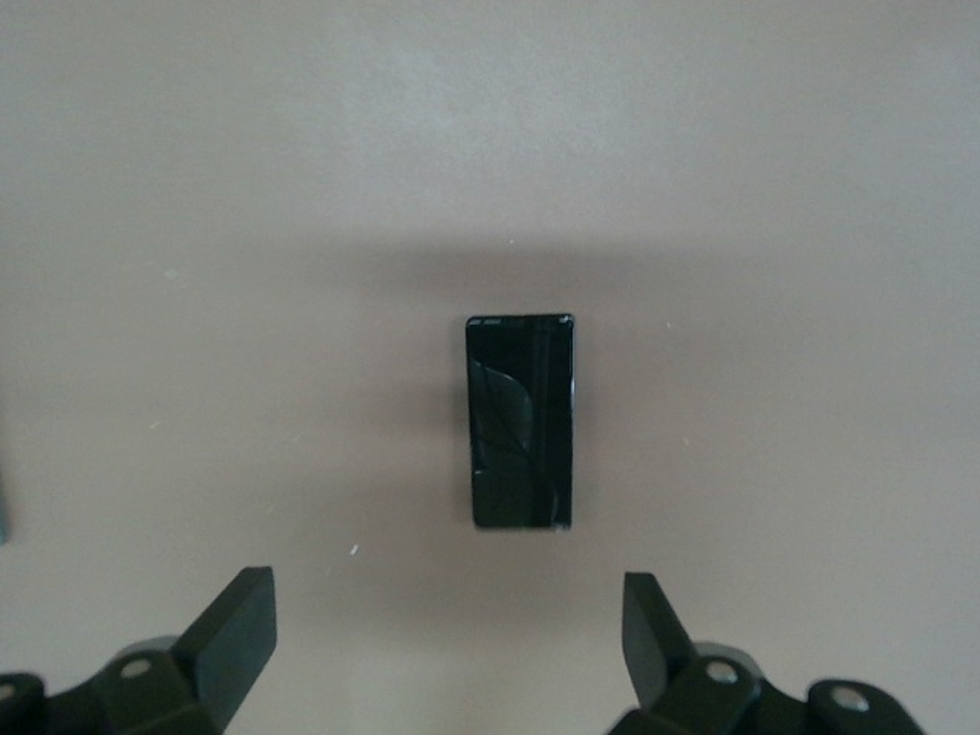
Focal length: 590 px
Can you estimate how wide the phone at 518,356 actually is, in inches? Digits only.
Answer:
3
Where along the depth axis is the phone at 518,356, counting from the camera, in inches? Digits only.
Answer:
15
